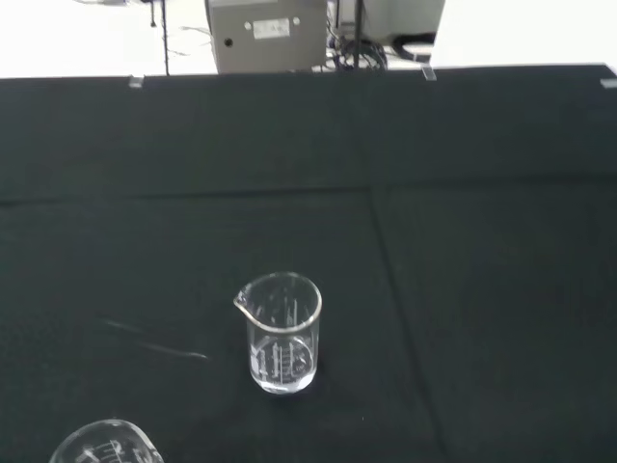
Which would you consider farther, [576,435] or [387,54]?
[387,54]

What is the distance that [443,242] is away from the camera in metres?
0.708

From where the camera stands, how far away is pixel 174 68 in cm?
250.1

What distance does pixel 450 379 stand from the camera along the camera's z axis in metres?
0.563

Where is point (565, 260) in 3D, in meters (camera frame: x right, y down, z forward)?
(0.295, 0.033, 0.689)

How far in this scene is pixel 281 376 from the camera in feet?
1.745

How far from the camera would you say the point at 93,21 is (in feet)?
9.088

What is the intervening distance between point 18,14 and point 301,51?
1.528m

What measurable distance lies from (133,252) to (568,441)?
48.8 centimetres

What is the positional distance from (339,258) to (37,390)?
33.6 centimetres

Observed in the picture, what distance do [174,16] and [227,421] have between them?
8.910 ft

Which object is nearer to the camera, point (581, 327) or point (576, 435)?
point (576, 435)

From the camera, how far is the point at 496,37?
5.460 feet

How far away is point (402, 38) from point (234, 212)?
226.8 cm

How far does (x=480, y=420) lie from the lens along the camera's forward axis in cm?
53.2

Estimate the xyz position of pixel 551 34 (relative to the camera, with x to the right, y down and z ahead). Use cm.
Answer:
(59.7, -49.2, 147.4)

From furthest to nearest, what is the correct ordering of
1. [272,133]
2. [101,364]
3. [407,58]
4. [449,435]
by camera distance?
[407,58]
[272,133]
[101,364]
[449,435]

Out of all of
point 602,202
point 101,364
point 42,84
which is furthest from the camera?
point 42,84

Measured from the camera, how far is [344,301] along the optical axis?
633 mm

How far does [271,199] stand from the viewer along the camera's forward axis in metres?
0.764

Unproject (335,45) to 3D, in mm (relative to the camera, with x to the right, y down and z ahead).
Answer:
(104, -815, 2576)

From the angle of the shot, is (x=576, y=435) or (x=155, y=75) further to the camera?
(x=155, y=75)

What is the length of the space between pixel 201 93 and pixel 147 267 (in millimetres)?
404
